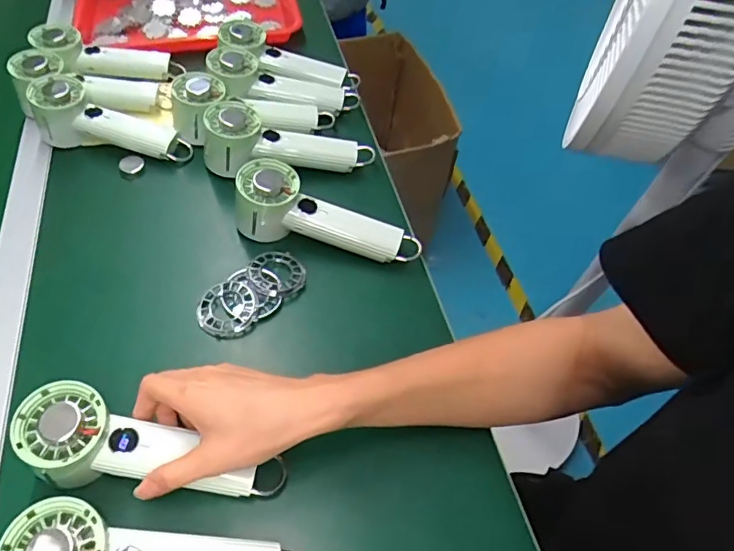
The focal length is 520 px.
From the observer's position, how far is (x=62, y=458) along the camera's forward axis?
0.342m

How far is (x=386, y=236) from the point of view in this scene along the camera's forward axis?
0.533 m

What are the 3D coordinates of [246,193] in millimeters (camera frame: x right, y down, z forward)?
(-120, -82, 509)

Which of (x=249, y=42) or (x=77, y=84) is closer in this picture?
(x=77, y=84)

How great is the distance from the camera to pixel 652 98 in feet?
1.330

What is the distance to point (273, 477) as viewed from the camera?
39.0cm

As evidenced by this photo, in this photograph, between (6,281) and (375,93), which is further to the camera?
(375,93)

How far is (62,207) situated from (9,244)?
0.068 metres

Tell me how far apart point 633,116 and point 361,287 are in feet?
0.882

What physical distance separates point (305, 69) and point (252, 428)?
20.16 inches

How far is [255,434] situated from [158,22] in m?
0.674

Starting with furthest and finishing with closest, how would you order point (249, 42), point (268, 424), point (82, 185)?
1. point (249, 42)
2. point (82, 185)
3. point (268, 424)

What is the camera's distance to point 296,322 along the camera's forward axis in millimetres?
503

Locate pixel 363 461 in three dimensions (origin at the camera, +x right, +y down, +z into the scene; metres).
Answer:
(-0.004, 0.148, 0.418)

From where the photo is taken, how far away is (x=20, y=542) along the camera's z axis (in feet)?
1.008

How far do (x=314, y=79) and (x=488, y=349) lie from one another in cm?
44.5

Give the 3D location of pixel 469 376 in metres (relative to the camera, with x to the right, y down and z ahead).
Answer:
(0.074, 0.075, 0.398)

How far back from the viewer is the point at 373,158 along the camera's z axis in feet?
2.012

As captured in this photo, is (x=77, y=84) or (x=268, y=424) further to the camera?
(x=77, y=84)

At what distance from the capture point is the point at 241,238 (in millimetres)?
545

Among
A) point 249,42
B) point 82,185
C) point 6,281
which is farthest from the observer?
point 249,42

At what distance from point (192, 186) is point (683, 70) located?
0.468 m

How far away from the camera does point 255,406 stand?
0.350 m
